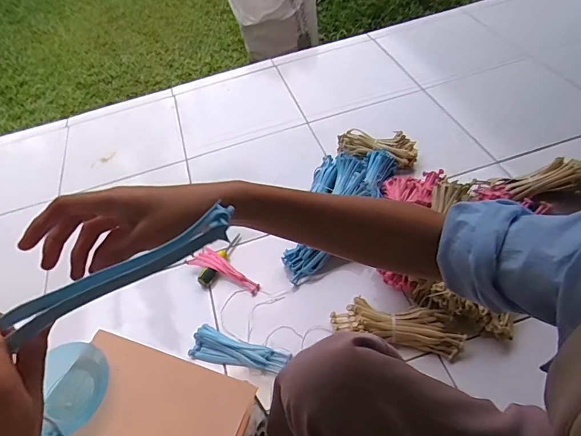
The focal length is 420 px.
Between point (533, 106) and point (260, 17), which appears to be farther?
point (260, 17)

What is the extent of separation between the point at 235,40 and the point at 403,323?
1.898 metres

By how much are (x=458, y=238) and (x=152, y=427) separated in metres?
0.445

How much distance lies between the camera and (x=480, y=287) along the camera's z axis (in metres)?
0.315

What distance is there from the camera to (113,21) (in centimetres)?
247.2

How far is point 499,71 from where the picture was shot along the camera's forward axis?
1.228 meters

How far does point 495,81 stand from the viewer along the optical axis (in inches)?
48.22

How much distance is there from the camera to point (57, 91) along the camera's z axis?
6.767 feet

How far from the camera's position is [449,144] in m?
1.325

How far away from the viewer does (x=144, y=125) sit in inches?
55.12

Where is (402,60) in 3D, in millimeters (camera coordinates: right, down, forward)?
(404, -569, 1502)

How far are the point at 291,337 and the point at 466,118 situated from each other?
2.868 feet

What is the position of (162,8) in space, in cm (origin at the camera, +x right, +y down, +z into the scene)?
(-77.9, -127.8, 253.5)

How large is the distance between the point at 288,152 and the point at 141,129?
0.529 meters

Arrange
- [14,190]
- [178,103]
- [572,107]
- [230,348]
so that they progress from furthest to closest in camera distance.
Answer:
[178,103], [14,190], [572,107], [230,348]

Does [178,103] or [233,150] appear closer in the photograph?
[233,150]

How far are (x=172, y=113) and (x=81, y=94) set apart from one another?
91.4cm

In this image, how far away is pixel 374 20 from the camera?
204.1 centimetres

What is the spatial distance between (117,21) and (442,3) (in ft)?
6.076

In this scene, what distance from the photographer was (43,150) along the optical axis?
1371mm

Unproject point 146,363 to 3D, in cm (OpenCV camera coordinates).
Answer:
(-19.9, 20.1, 57.3)

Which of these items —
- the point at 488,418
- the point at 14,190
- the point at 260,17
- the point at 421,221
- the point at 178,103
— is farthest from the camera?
the point at 260,17

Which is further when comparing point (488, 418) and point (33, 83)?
point (33, 83)
